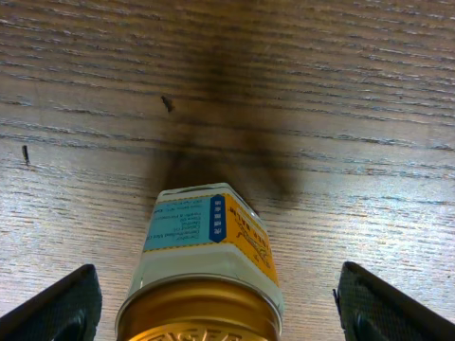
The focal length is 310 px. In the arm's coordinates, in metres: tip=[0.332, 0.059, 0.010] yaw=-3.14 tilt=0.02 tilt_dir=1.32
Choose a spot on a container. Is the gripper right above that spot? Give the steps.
Container: pixel (205, 293)
Going straight down, the gripper lands at: (218, 235)
Gap right in the picture ≈ -0.003 m
Gap up in the picture ≈ 0.021 m (measured in the arm's xy plane; from this camera angle, the point appears below the landing spot)
Picture right, in the arm's axes = (cos(yaw), sin(yaw)) = (cos(-3.14), sin(-3.14)) = (-1.000, -0.002)
Picture up, in the arm's axes = (-sin(yaw), cos(yaw)) = (0.002, -1.000)
Move = gap right × picture right + gap up × picture up = -0.003 × (-1.000, -0.002) + 0.021 × (0.002, -1.000) = (0.003, -0.021) m
Goal = tip + move = (0.332, 0.059) + (0.003, -0.021) = (0.335, 0.038) m
Distance to move = √(0.003² + (-0.021)²) = 0.021 m
Lined up (within 0.02 m)? 0.021 ≥ 0.02, so no
